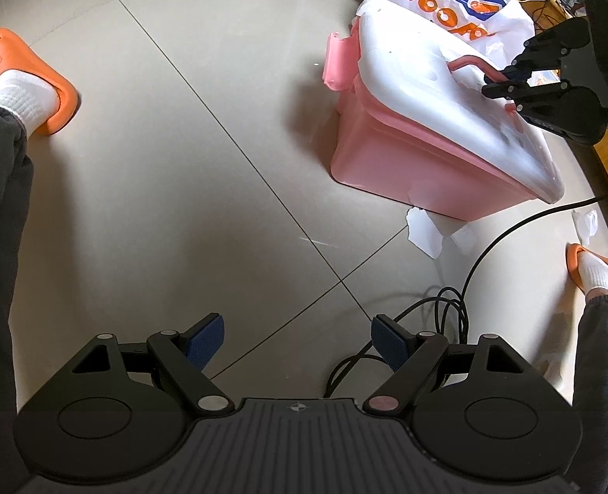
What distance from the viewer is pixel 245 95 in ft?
1.171

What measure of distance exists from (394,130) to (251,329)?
229mm

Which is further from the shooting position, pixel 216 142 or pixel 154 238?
pixel 216 142

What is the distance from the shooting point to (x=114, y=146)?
293 millimetres

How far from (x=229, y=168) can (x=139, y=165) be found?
111 millimetres

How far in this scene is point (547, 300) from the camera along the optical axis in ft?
1.329

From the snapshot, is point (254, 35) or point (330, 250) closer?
point (330, 250)

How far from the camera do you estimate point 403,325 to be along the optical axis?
320mm

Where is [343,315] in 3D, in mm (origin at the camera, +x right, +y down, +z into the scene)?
(42, 73, 306)

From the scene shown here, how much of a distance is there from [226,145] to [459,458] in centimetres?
35.5

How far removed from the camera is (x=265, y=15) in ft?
1.412

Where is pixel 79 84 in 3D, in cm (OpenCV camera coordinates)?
(-35.4, -26.0, 30.2)

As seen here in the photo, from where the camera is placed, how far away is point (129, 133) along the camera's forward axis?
0.302m

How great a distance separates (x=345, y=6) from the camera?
50.9 cm

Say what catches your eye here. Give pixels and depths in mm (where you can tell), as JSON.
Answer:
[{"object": "pink storage box", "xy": [418, 166], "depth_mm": 271}, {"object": "black cable", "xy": [463, 320]}, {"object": "orange slipper", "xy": [68, 99]}, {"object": "tiled floor", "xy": [156, 213], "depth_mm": 286}]

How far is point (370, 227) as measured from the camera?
344 mm

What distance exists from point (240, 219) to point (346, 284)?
137 mm
